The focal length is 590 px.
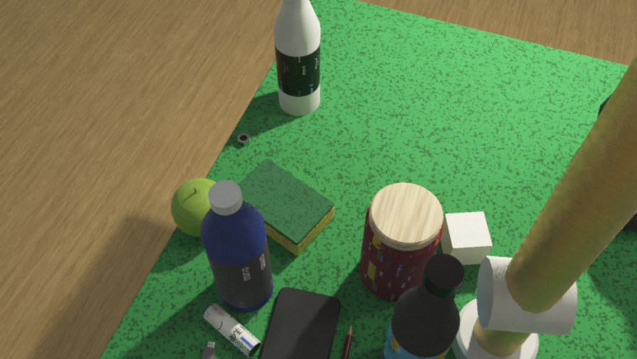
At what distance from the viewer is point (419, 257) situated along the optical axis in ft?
1.968

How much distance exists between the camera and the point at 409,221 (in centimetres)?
59.4

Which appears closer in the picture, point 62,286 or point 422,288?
point 422,288

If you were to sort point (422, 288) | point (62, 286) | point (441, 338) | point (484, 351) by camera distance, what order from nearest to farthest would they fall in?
1. point (422, 288)
2. point (441, 338)
3. point (484, 351)
4. point (62, 286)

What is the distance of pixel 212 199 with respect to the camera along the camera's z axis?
534 mm

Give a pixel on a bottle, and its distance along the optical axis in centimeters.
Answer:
(237, 248), 56.6 centimeters

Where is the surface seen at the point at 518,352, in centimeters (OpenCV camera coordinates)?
(21.0, 18.1, 62.3)

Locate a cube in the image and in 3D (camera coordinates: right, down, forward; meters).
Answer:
(466, 237), at (0.171, 0.067, 0.689)

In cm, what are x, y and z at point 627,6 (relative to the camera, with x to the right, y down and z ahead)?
(121.2, -67.9, 232.5)

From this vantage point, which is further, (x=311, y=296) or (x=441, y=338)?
(x=311, y=296)

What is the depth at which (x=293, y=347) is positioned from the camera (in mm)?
652

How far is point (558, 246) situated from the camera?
43.1 cm

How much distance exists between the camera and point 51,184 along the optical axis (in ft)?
6.037

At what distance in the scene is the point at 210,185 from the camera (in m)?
0.711

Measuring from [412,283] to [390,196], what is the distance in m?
0.108

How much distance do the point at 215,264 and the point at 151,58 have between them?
172.4cm

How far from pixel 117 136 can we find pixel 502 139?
1.452 meters

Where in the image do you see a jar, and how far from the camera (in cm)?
(399,238), 58.3 cm

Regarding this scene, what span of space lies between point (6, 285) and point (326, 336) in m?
1.326

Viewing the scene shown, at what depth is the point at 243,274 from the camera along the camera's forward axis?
60.4 cm
